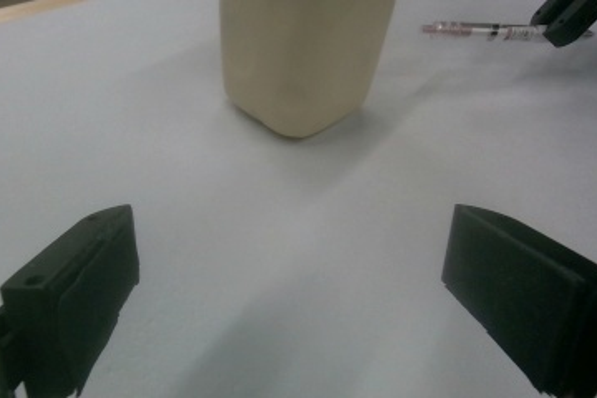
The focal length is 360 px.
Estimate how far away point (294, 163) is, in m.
0.219
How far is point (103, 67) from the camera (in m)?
0.289
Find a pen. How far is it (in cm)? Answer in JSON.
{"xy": [483, 32], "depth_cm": 26.7}
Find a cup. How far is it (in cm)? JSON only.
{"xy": [304, 58], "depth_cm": 18.3}
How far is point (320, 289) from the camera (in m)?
0.164
